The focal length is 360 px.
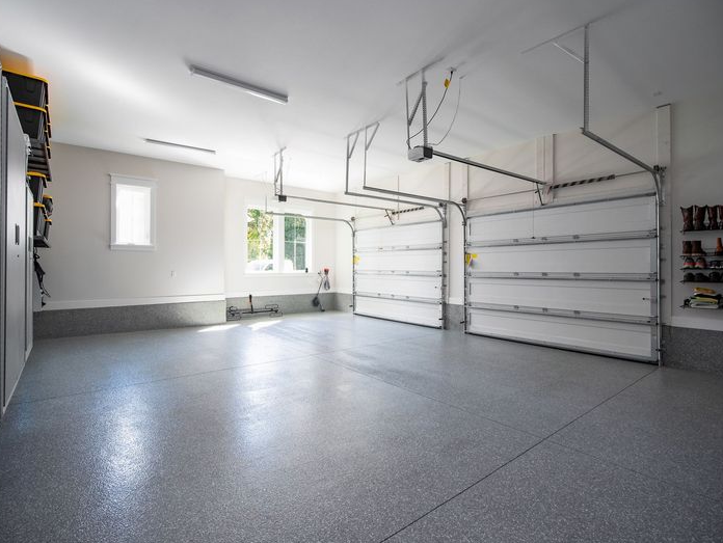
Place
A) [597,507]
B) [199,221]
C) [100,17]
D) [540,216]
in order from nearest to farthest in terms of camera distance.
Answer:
[597,507] → [100,17] → [540,216] → [199,221]

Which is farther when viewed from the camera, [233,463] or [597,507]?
[233,463]

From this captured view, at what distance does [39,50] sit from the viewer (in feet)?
11.5

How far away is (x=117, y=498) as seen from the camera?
6.09ft

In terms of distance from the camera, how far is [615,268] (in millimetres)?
5105

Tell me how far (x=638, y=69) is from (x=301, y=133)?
4.29 metres

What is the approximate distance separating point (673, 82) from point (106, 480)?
20.8ft

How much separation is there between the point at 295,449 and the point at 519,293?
491 centimetres

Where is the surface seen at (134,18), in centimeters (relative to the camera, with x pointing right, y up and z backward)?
(-197, 219, -309)

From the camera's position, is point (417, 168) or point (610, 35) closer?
point (610, 35)

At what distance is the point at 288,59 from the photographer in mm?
3735

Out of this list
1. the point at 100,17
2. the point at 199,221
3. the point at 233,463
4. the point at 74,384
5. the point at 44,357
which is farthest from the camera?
the point at 199,221

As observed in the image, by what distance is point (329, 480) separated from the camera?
2.07 metres

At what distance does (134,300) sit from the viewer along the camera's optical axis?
6845 mm

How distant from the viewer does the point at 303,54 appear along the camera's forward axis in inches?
144

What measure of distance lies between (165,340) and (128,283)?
5.43ft

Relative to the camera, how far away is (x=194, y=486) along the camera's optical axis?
1982mm

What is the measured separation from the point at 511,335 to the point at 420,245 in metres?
2.66

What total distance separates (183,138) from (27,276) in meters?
3.13

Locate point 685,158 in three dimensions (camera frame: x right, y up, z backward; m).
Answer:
(3.99, 1.40, -4.58)

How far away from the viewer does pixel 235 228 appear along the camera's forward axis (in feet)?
28.1

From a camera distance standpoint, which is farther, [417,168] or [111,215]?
[417,168]

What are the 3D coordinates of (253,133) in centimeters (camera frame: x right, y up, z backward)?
(-171, 220, -573)
